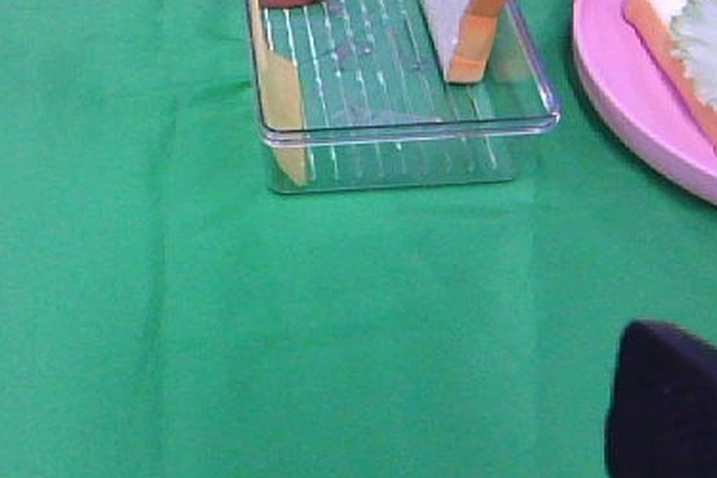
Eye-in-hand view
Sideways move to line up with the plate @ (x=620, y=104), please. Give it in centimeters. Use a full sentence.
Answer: To be in line with the plate @ (x=620, y=104), the fingertips should slide 18.6 cm to the right.
